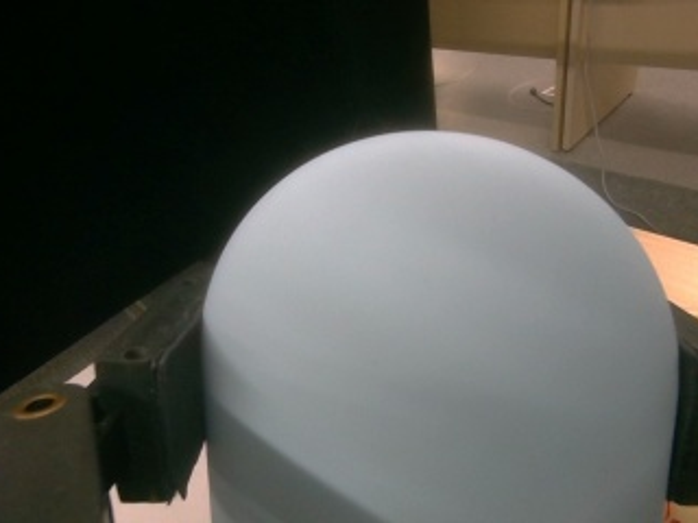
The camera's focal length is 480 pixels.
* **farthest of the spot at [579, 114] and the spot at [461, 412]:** the spot at [579, 114]
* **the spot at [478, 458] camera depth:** 6 cm
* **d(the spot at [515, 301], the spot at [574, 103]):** 183 cm
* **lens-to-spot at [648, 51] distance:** 137 cm
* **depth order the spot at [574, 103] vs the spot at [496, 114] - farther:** the spot at [496, 114]
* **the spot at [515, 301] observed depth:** 7 cm
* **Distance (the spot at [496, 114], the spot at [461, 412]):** 218 cm
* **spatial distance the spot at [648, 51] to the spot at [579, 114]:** 32 cm
